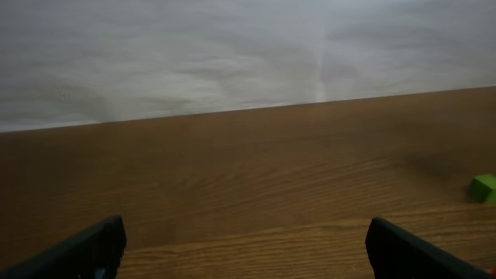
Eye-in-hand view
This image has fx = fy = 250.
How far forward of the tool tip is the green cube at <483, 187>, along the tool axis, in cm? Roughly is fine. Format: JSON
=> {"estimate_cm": 21}
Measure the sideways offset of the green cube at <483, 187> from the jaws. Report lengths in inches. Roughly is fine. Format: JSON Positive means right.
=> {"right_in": 12}
